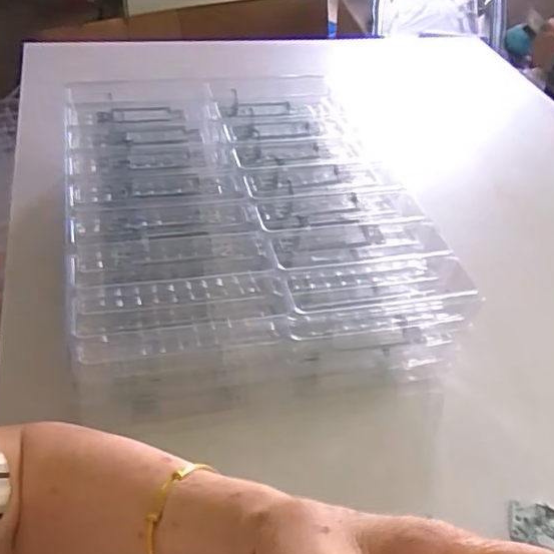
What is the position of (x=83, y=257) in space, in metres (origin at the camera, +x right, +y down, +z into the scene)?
(-0.173, -0.017, 0.513)

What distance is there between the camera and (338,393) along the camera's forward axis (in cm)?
53.3

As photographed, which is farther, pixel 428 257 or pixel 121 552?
pixel 428 257

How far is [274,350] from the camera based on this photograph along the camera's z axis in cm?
46.6

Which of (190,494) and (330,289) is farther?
(330,289)

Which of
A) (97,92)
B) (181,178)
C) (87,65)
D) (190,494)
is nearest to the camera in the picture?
(190,494)

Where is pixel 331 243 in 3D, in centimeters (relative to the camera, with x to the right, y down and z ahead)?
(5.3, -3.2, 56.6)

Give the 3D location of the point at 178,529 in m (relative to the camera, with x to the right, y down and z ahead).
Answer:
(-0.052, 0.134, 0.302)

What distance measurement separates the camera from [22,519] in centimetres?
34.9

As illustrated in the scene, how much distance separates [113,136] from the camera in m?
0.666

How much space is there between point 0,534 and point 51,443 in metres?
0.059

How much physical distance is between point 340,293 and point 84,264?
0.229 metres

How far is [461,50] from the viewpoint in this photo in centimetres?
109.4

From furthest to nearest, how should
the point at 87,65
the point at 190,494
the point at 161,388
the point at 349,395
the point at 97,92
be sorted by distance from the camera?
the point at 87,65 → the point at 97,92 → the point at 349,395 → the point at 161,388 → the point at 190,494

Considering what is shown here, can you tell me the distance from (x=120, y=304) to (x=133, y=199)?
0.145 metres

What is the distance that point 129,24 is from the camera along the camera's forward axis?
72.45 inches

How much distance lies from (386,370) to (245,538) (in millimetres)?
288

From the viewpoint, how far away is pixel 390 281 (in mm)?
529

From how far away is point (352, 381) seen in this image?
0.532 meters

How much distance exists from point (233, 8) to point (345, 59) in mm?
899

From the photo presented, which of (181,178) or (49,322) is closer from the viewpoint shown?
(49,322)

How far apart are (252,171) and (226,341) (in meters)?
0.225

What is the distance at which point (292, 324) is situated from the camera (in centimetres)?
46.8
